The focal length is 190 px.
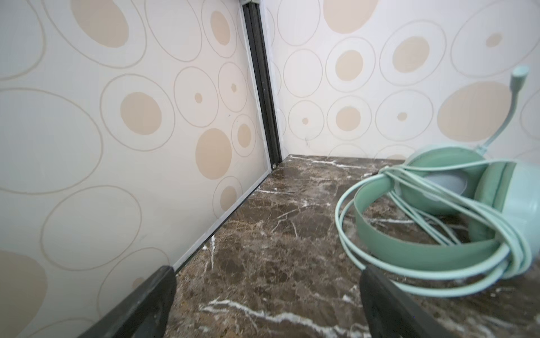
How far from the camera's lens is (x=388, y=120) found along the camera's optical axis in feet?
1.418

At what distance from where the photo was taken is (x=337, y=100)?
1.534ft

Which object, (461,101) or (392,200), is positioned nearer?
(392,200)

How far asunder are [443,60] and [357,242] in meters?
0.357

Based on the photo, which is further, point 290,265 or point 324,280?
point 290,265

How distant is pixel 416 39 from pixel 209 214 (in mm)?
523

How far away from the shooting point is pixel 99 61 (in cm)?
24.2

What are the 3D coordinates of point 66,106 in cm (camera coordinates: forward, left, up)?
(22.0, 23.5, 6.8)

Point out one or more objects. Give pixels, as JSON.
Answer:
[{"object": "pale green cable", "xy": [519, 251]}]

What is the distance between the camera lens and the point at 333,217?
0.323 meters

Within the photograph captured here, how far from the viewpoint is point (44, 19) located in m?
0.201

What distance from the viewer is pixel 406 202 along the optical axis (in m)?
0.299

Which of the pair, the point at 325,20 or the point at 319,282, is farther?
the point at 325,20

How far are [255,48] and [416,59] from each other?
1.152ft

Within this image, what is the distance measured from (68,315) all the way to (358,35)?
0.635 m

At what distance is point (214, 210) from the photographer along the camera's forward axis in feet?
1.401

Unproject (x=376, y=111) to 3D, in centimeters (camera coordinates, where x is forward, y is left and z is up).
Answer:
(43.7, -25.2, 12.3)

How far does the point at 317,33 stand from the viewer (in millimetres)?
428
